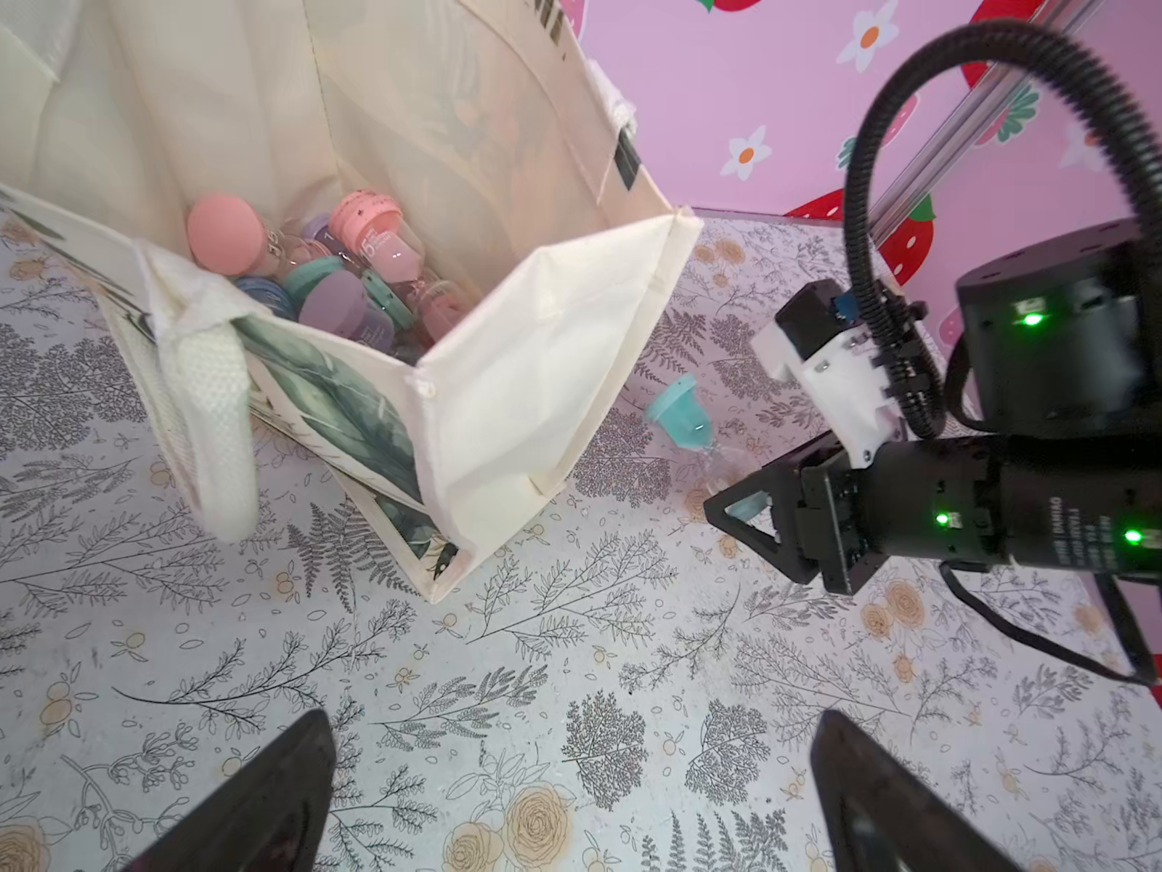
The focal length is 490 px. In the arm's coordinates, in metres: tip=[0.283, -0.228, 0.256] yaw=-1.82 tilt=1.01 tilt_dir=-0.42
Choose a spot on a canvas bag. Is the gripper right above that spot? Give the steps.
Canvas bag: pixel (110, 110)
Where the gripper would land: (472, 742)
Error right in the image ≈ -0.180 m
Error up in the image ≈ 0.201 m
Image right, in the arm's axes = (cos(yaw), sin(yaw)) = (cos(-1.82), sin(-1.82)) = (-0.247, -0.969)
Image up, in the arm's axes = (-sin(yaw), cos(yaw)) = (0.969, -0.247)
Move = error right * image right + error up * image up = -0.180 * (-0.247, -0.969) + 0.201 * (0.969, -0.247) = (0.239, 0.125) m
Target = tip + move = (0.283, -0.228) + (0.239, 0.125) = (0.522, -0.103) m
Length of the move = sqrt(0.239^2 + 0.125^2) = 0.270 m
Lined up (within 0.02 m)? 0.270 >= 0.02, so no
